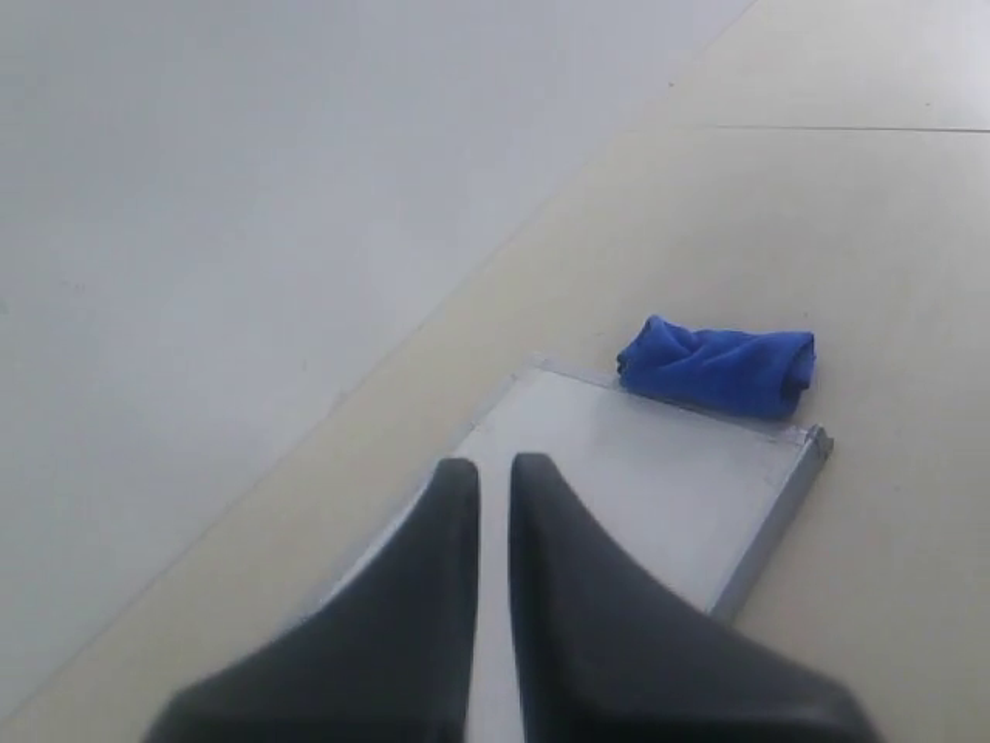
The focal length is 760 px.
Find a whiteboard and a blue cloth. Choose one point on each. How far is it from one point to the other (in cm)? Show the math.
Whiteboard: pixel (648, 482), depth ≈ 59.4 cm
Blue cloth: pixel (715, 366), depth ≈ 61.7 cm
Difference across the image ≈ 10.7 cm
Depth difference = 61.7 - 59.4 = 2.3 cm
Straight-line distance = √(difference across the image² + depth difference²) = √(10.7² + 2.3²) = 10.9 cm
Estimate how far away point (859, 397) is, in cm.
58.7
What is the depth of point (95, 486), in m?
0.631
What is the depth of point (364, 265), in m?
0.784
